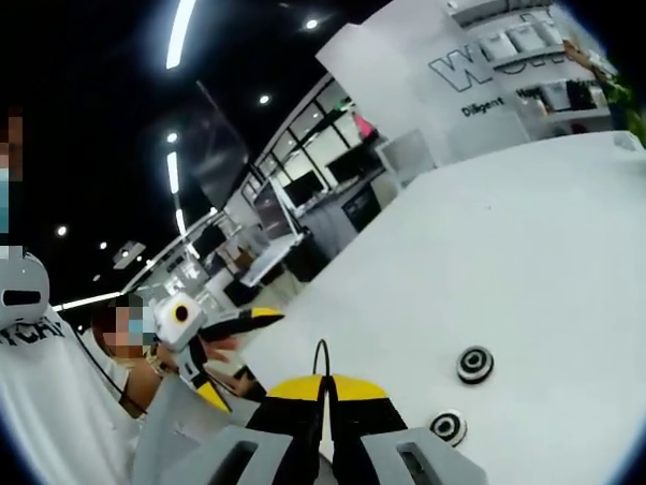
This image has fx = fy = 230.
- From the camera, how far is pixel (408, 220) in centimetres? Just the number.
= 67.4
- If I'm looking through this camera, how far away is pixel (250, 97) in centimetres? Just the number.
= 279.8
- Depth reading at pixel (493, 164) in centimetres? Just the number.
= 63.9
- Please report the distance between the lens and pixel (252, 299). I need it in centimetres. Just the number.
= 389.3
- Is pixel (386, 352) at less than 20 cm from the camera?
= no
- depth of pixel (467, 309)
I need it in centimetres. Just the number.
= 26.1
